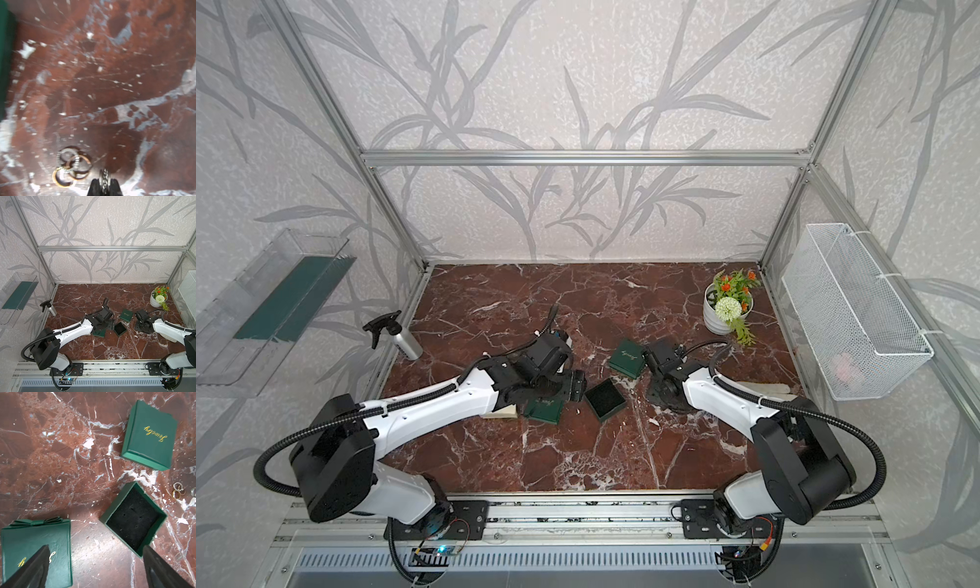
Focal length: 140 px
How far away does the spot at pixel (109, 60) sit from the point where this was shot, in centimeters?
10.9 cm.
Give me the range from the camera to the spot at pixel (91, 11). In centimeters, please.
10.8 cm.
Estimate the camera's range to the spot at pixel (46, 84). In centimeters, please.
11.6 cm.
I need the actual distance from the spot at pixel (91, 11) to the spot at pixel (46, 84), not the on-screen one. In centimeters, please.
6.4 cm.
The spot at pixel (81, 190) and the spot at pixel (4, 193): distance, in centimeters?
7.2 cm.
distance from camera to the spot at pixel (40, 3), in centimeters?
11.2 cm.
